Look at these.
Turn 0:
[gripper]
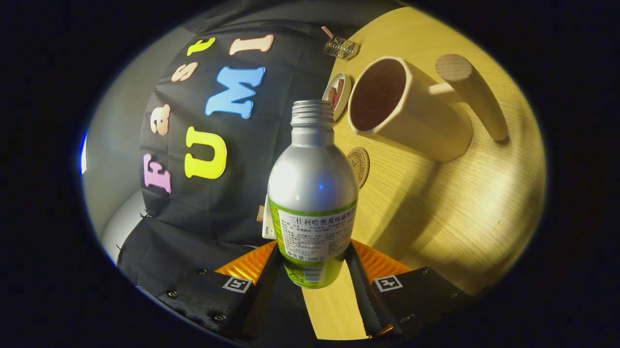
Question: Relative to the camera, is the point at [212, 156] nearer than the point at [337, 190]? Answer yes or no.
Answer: No.

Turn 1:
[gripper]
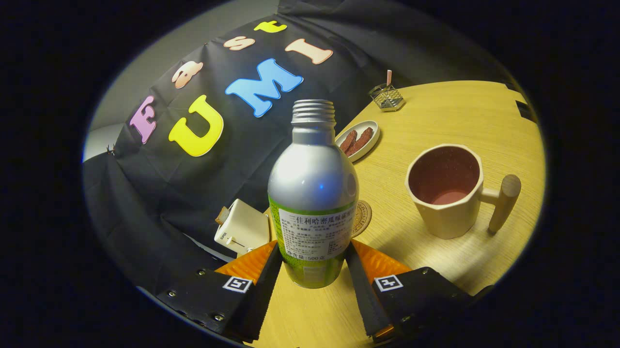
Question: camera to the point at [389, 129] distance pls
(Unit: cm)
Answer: 44.8

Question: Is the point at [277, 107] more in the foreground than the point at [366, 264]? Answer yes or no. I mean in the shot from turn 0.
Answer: No.

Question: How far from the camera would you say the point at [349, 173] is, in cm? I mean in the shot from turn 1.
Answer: 9.8

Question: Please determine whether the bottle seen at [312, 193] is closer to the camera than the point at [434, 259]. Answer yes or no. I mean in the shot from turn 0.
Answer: Yes.

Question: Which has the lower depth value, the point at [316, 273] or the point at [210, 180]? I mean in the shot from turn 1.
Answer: point at [316, 273]

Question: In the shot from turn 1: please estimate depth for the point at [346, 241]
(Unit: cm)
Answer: 11.8

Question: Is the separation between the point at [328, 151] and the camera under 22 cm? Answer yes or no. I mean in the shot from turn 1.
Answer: Yes.

